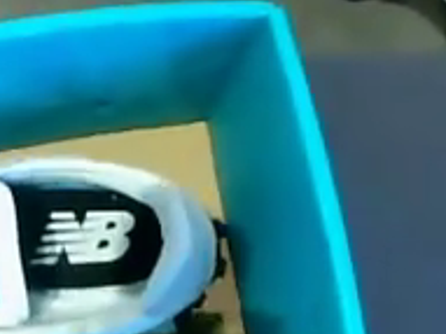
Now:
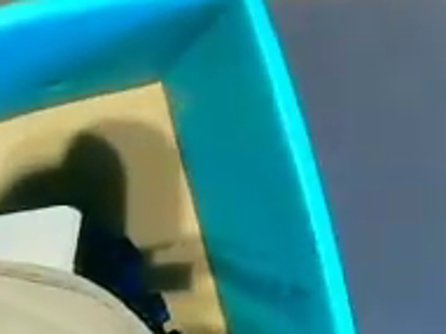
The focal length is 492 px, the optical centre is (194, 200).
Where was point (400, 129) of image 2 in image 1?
[436, 185]
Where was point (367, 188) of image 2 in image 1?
[401, 239]
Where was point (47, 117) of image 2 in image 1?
[97, 143]
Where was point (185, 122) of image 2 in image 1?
[225, 162]
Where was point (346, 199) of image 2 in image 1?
[380, 249]
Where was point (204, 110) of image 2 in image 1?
[240, 139]
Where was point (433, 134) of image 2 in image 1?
out of view
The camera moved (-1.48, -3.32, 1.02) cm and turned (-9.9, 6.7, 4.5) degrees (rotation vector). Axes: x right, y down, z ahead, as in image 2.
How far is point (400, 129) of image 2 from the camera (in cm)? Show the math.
Same point in image 1: (436, 185)
Lens distortion: too large to triangulate
Estimated depth ≈ 35.9 cm
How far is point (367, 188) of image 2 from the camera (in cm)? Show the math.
Same point in image 1: (401, 239)
Lens distortion: too large to triangulate
Estimated depth ≈ 34.8 cm
